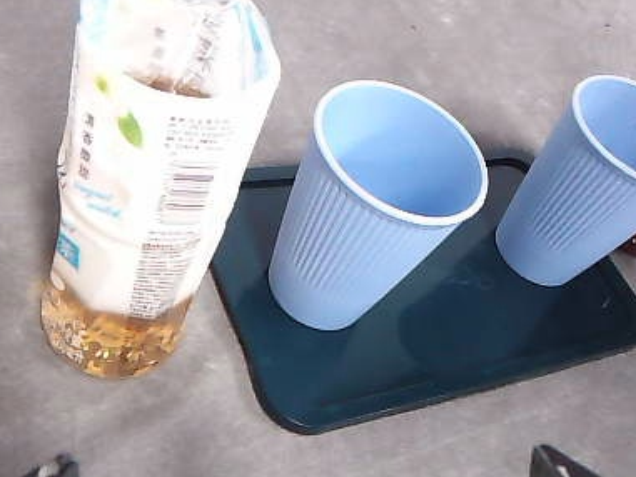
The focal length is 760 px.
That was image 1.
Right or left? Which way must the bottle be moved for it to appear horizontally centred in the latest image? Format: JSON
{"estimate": "right"}
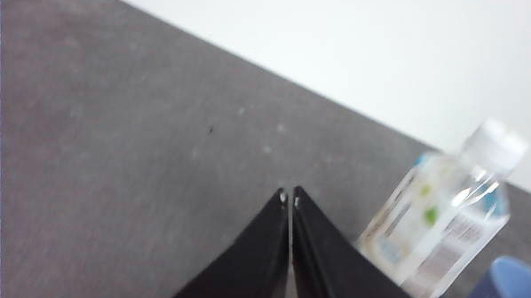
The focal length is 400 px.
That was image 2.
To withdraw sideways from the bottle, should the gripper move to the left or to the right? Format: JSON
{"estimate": "left"}
